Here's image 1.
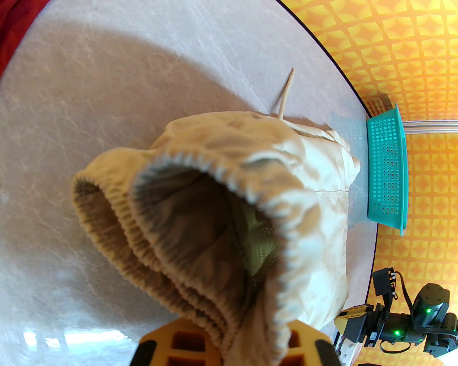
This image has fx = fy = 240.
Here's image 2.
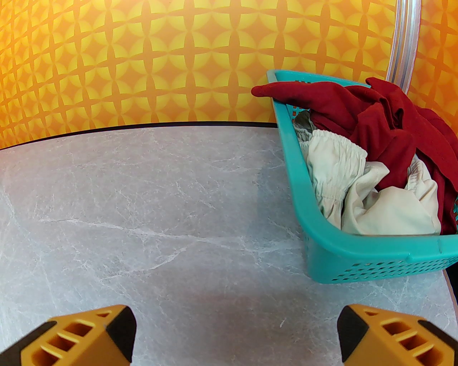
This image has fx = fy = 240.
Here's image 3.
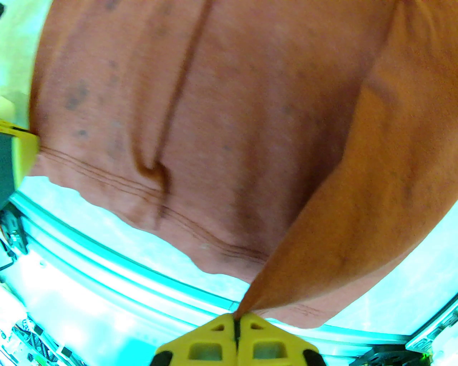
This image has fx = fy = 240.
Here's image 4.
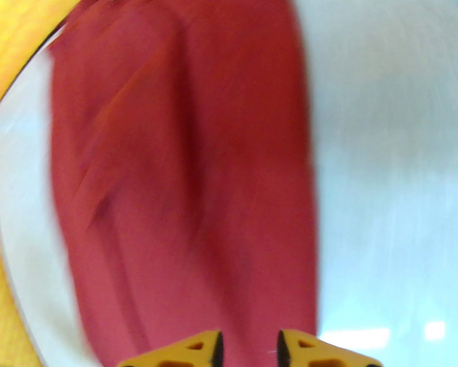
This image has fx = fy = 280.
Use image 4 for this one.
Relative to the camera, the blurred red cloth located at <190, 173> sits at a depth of 18.6 cm.
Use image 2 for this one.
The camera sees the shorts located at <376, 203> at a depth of 14.7 cm.
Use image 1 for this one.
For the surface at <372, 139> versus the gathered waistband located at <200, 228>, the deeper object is the surface at <372, 139>.
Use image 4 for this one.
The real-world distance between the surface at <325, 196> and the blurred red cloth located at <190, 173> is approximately 8.8 cm.
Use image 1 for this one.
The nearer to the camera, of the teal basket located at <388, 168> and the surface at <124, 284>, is the surface at <124, 284>.
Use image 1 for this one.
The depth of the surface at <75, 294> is 11.0 cm.
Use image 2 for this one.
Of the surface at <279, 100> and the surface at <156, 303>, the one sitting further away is the surface at <279, 100>.
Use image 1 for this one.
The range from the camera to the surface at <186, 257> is 6.2 cm.
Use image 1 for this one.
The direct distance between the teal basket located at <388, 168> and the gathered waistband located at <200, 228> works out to 60.5 cm.
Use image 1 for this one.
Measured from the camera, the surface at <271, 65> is 24.6 cm away.
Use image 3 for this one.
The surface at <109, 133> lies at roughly 11.6 cm from the camera.
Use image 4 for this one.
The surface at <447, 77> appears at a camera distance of 11.2 cm.
